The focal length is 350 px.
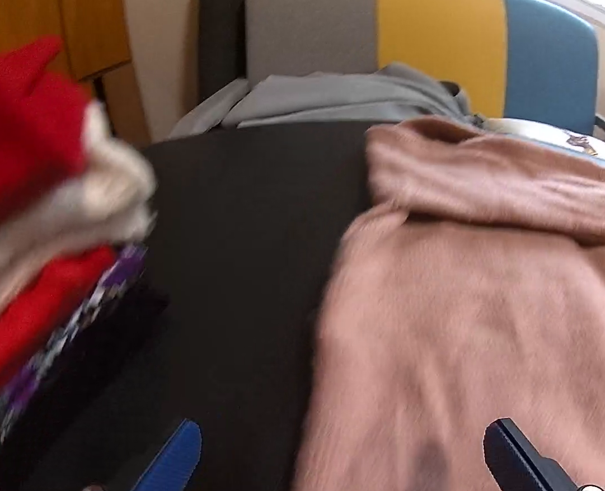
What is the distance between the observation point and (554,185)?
24.9 cm

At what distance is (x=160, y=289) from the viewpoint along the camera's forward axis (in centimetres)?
24.7

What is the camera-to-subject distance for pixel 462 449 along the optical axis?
4.64 inches

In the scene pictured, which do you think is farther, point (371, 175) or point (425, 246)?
point (371, 175)

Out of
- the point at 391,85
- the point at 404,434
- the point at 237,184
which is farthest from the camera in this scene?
the point at 391,85

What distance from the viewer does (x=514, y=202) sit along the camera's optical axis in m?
0.237

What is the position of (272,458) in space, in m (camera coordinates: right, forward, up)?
(-0.017, 0.141, -0.100)

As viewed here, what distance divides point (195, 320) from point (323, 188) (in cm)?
18.2

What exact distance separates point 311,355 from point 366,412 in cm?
5.5

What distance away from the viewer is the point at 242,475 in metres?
0.135

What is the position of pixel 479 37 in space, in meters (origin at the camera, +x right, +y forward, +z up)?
(0.484, 0.793, 0.656)

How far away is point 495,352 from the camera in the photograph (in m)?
0.155

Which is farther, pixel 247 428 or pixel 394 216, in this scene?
pixel 394 216

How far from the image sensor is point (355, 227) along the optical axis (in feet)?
0.747

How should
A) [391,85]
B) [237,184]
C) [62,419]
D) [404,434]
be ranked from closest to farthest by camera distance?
[404,434] → [62,419] → [237,184] → [391,85]

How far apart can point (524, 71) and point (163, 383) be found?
46.02 inches

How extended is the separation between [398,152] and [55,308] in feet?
1.018

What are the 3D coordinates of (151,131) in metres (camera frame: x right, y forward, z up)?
(-0.659, 1.357, 0.525)

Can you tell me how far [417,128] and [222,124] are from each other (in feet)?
1.845

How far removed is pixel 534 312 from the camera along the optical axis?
0.171m

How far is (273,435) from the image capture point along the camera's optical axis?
0.150 m

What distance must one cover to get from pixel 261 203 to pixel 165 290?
0.411 ft
